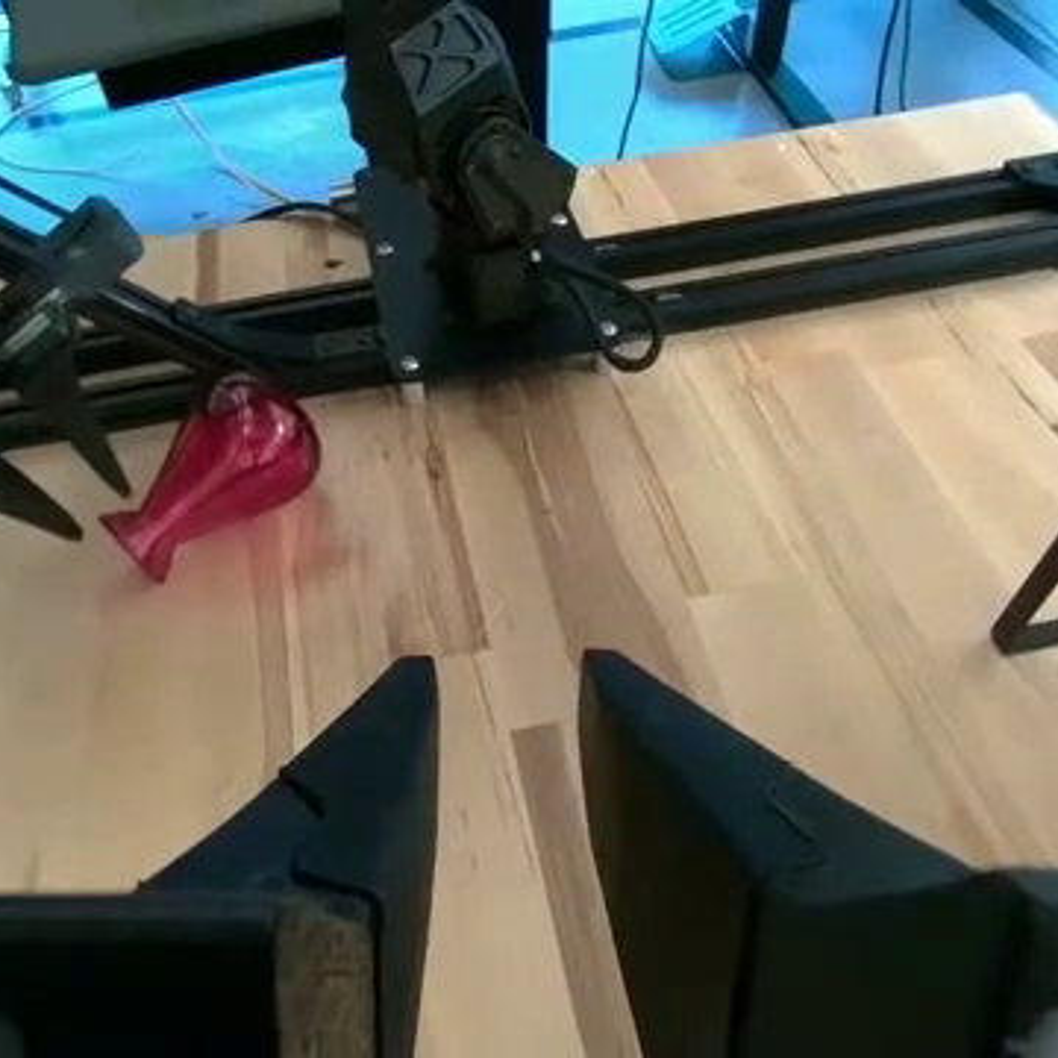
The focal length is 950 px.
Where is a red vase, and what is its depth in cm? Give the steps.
Pixel: (245, 445)
Opposite edges: (138, 559), (293, 404)
Apparent size = sqrt((293 - 138)^2 + (559 - 404)^2) = 219 px
True size: about 10.4 cm
Distance = focal length * true size / apparent size = 950 * 10.4 / 219 = 45.1 cm
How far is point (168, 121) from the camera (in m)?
2.43
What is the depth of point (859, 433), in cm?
47.1
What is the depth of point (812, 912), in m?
0.06
